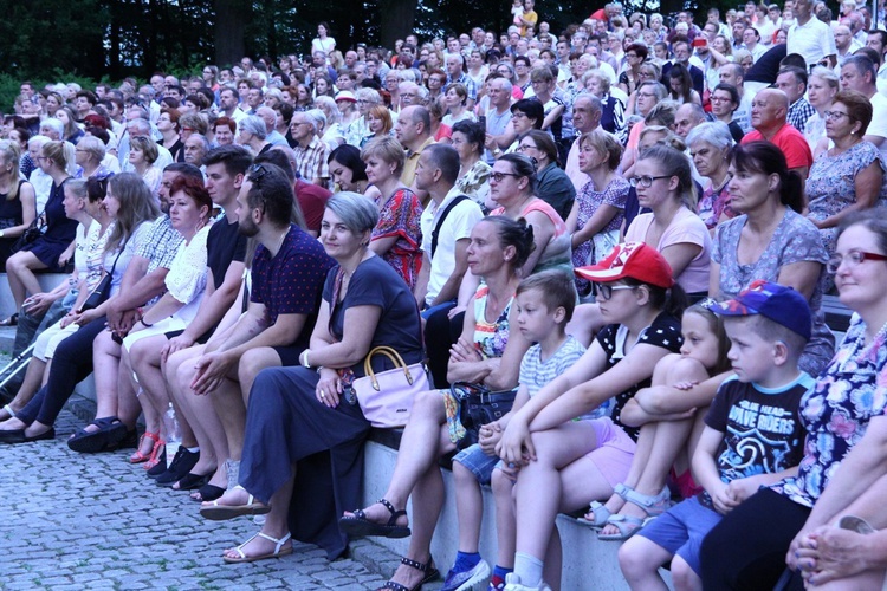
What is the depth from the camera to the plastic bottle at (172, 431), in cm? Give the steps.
Opposite edges: (169, 402), (170, 464)
True size across the line of sight: about 36.5 cm
Apparent size = sqrt((170 - 169)^2 + (464 - 402)^2) = 62 px
Focal length: about 1240 px
Distance from the camera = focal length * true size / apparent size = 1240 * 36.5 / 62 = 730.0 cm
